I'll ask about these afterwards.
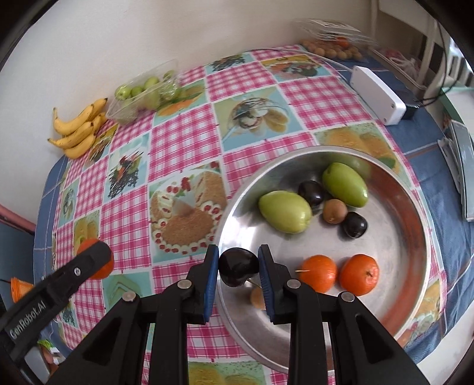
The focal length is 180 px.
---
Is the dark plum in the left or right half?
Right.

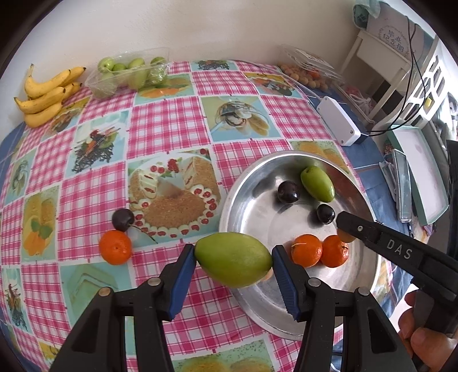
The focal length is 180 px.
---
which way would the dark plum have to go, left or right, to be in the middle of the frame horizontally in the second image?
Right.

